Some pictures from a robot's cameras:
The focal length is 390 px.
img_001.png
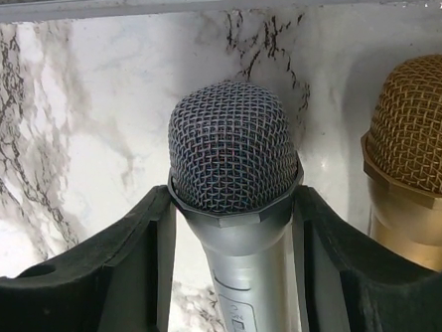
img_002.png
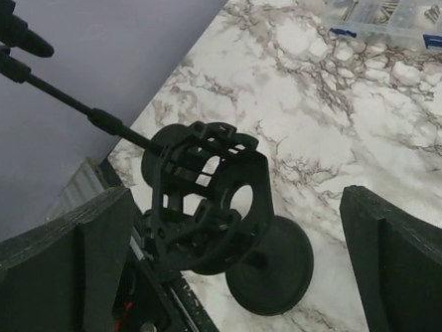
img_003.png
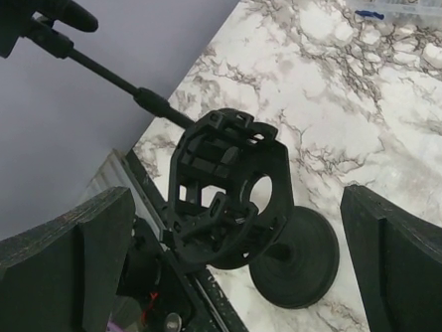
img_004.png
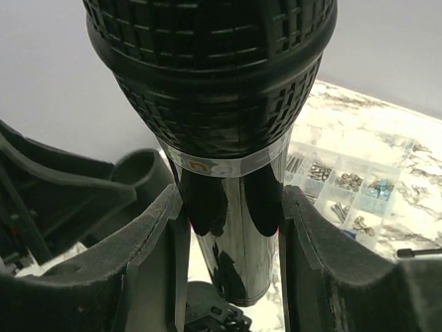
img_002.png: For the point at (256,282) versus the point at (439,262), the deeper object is the point at (256,282).
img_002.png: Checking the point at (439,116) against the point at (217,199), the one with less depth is the point at (217,199).
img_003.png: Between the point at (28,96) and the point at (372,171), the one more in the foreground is the point at (372,171).
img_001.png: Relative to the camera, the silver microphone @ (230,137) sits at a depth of 0.119 m.
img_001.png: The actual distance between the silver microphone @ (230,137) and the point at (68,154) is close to 0.107 m.
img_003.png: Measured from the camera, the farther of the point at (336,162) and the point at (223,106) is the point at (223,106).
